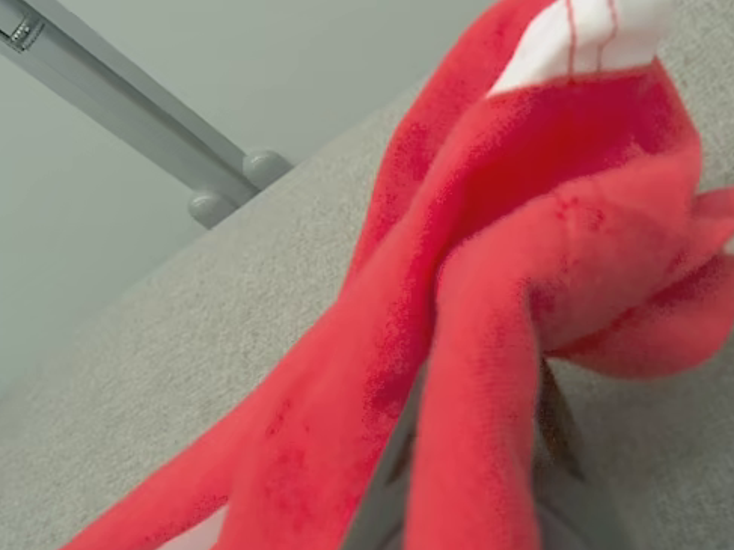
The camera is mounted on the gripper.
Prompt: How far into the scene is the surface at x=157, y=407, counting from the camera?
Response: 283 mm

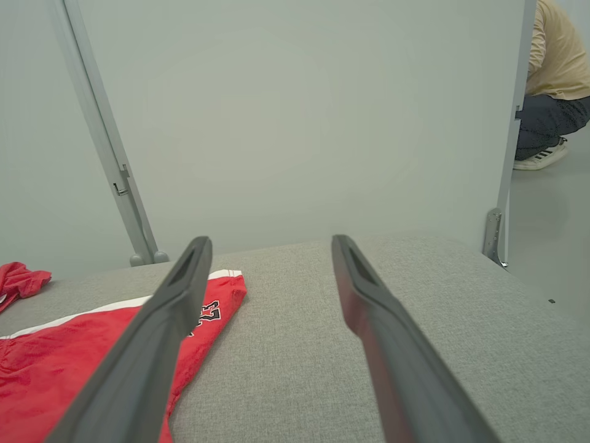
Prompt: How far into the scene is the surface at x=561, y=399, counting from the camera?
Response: 238 mm

